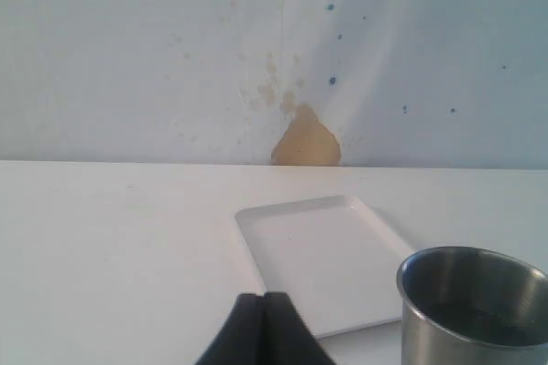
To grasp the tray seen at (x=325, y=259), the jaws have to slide right.
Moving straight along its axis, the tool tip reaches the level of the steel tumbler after 7.7 centimetres.
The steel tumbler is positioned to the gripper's right.
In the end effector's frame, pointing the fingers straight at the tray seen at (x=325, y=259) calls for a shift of 7.8 centimetres right and 17.4 centimetres down.
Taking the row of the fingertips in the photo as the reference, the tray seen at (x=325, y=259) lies above it.
